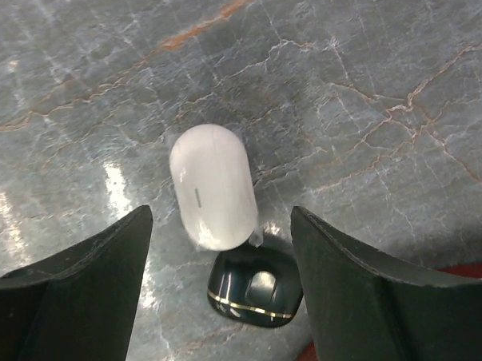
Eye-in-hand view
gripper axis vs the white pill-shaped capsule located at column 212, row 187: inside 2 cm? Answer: yes
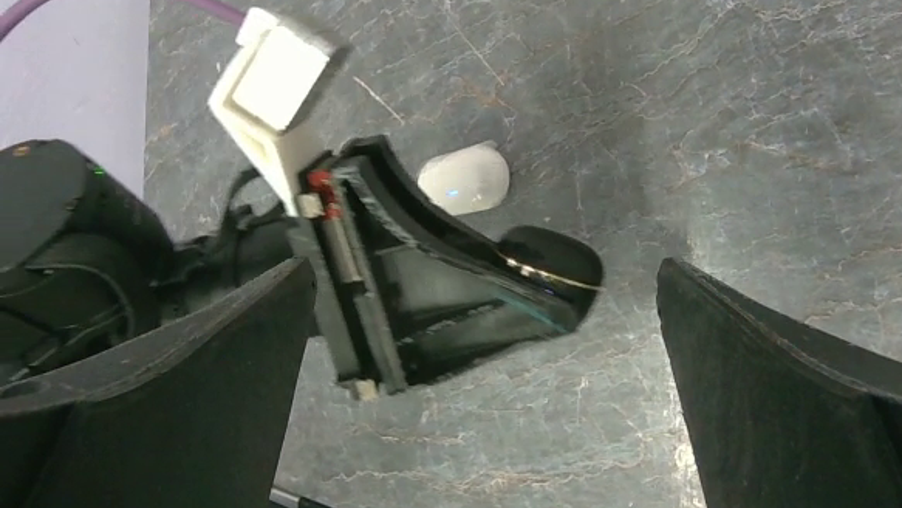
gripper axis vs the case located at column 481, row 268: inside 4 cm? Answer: no
